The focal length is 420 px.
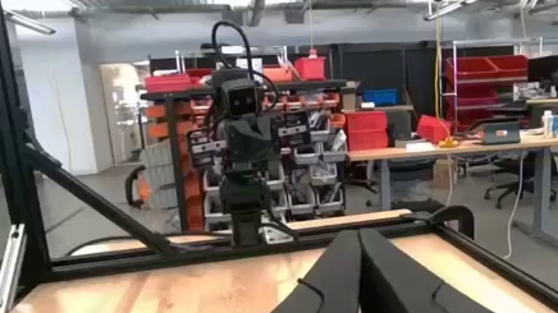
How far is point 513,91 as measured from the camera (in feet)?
13.570

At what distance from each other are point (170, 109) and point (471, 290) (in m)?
2.560

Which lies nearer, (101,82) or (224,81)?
(224,81)

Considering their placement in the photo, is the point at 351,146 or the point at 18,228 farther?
the point at 351,146

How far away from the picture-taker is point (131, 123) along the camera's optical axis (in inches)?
227.36

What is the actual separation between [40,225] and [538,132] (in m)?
3.320

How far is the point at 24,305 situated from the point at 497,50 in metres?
5.933

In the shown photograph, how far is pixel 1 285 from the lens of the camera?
2.148 feet

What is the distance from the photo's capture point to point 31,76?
17.895ft

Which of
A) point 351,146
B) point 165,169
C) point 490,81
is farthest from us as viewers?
point 490,81

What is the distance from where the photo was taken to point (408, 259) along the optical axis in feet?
0.264

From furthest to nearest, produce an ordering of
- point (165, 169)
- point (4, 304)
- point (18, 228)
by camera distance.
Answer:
point (165, 169) > point (18, 228) > point (4, 304)

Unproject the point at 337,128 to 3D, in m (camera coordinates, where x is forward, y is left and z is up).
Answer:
(2.568, -0.368, 0.174)

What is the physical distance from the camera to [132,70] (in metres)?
5.709

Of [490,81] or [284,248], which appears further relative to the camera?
[490,81]

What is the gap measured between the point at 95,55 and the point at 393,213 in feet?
18.126

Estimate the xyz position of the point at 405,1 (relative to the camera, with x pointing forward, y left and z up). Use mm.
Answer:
(5282, -1634, 1997)

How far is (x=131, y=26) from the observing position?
5.582m

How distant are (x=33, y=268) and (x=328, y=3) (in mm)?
5188

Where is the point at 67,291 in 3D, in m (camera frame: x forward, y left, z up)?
(0.688, 0.341, -0.221)

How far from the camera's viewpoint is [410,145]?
2828mm

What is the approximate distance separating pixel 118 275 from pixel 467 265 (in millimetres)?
598

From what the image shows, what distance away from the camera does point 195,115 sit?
114.60 inches
